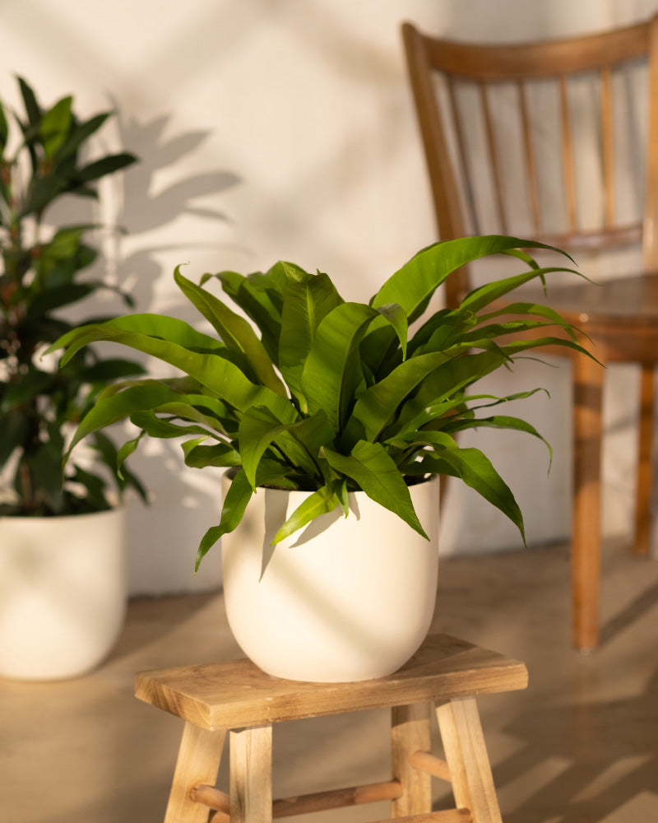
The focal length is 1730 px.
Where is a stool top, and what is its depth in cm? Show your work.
Location: (299, 700)
Opposite edges: (138, 697), (526, 671)
Apparent span = √((526 − 138)² + (697 − 671)²) = 389 px
Real span ≈ 33.4 cm
Depth = focal length × real span ÷ apparent span = 1730 × 33.4 ÷ 389 = 148.5 cm
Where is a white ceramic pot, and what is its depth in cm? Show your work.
Location: (332, 588)
Opposite edges: (225, 602), (436, 569)
Apparent span = √((436 − 225)² + (602 − 569)²) = 214 px
Real span ≈ 17.9 cm
Depth = focal length × real span ÷ apparent span = 1730 × 17.9 ÷ 214 = 144.7 cm
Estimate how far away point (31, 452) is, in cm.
237.3
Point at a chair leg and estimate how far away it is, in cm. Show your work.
Location: (586, 500)
Opposite edges: (584, 648), (586, 357)
Apparent span = √((586 − 584)² + (648 − 357)²) = 291 px
Real span ≈ 41.6 cm
Depth = focal length × real span ÷ apparent span = 1730 × 41.6 ÷ 291 = 247.3 cm
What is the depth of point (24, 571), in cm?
233.6
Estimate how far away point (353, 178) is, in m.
2.97
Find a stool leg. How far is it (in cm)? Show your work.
Location: (400, 754)
Opposite edges: (409, 705), (412, 814)
Apparent span = √((412 − 409)² + (814 − 705)²) = 109 px
Real span ≈ 10.7 cm
Depth = focal length × real span ÷ apparent span = 1730 × 10.7 ÷ 109 = 169.8 cm
